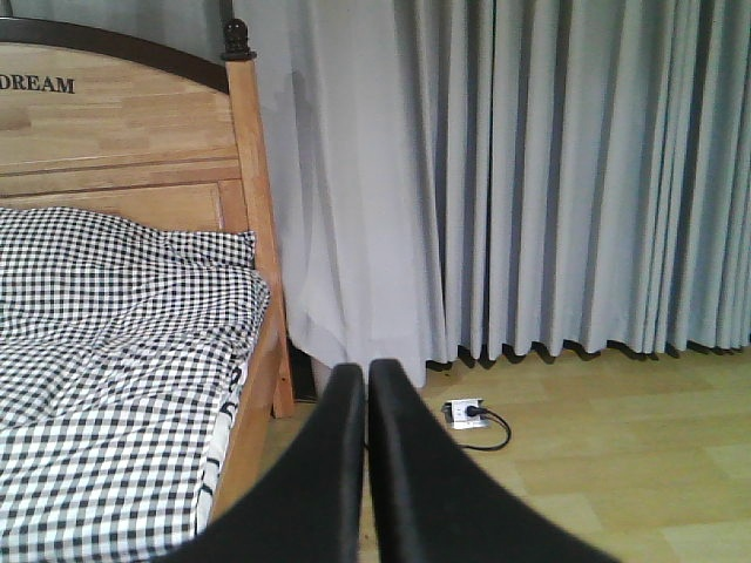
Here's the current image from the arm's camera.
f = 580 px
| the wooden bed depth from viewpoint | 147.1 centimetres |
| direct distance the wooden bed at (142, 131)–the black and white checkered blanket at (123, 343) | 62.6 centimetres |
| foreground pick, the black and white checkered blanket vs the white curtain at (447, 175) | the black and white checkered blanket |
